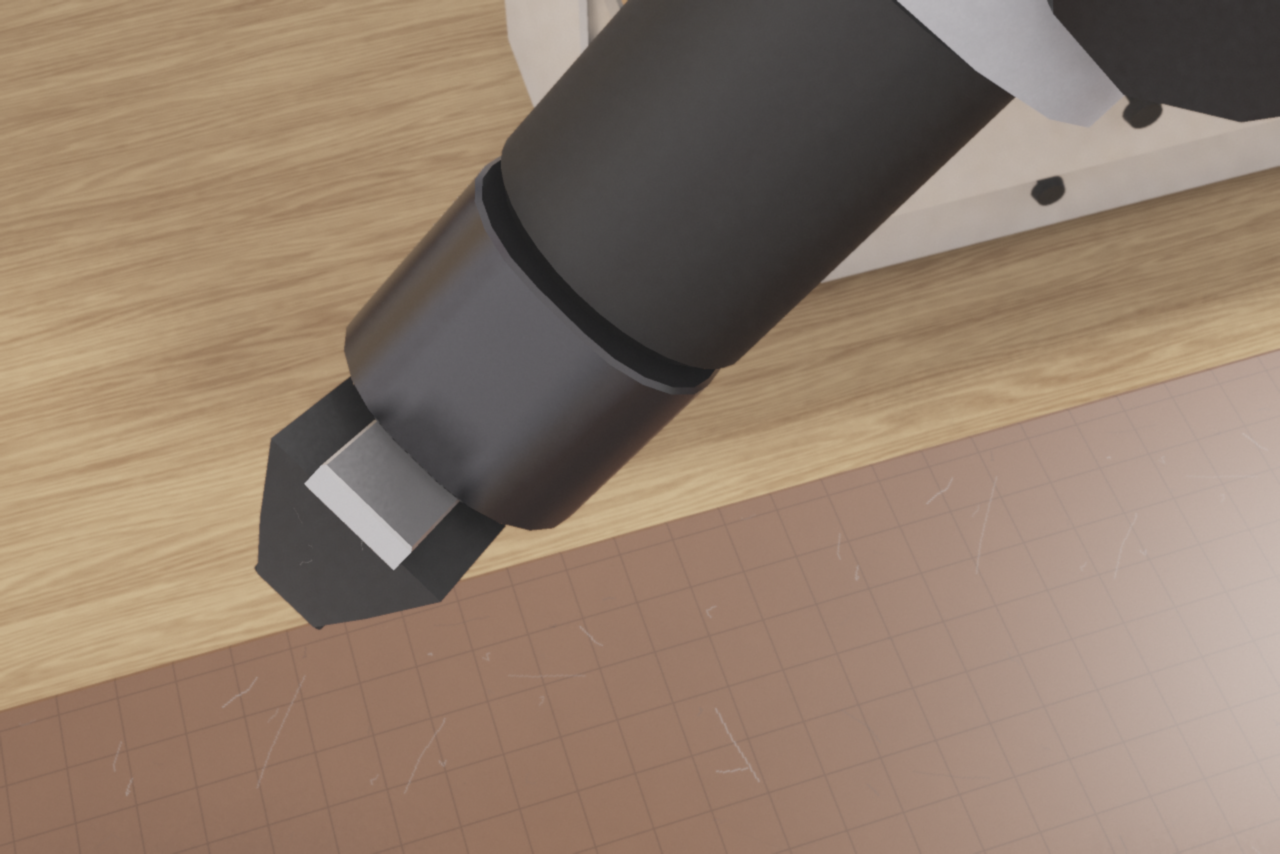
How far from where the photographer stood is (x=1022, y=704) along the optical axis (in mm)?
499

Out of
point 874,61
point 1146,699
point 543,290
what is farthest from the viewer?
point 1146,699

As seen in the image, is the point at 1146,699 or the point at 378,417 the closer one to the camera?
the point at 378,417

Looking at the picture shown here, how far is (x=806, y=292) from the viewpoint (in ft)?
0.960

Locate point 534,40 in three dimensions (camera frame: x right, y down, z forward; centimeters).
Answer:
(-8.8, -32.3, 144.3)

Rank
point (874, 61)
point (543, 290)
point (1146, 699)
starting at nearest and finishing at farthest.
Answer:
1. point (874, 61)
2. point (543, 290)
3. point (1146, 699)

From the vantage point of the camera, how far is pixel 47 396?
4.515 feet

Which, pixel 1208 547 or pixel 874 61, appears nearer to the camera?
pixel 874 61

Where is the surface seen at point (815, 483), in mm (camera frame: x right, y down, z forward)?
(55, 18, 538)

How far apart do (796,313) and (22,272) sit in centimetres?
64.5

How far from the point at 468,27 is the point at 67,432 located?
1.732 feet

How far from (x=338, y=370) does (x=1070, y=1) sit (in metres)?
1.204

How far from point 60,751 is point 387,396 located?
24.8 cm

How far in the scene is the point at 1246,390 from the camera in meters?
0.556

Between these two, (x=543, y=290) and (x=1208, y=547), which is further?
(x=1208, y=547)

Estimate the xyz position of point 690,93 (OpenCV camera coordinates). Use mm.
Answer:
(8, -51, 265)

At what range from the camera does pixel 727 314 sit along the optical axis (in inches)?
11.20

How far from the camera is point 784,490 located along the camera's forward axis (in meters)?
0.537

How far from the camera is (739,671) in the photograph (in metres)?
0.504

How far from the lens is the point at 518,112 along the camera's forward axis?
1537 mm

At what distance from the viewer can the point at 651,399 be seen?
28.9 cm

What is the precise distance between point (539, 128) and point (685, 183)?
0.104 feet

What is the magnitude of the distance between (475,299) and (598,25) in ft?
3.199
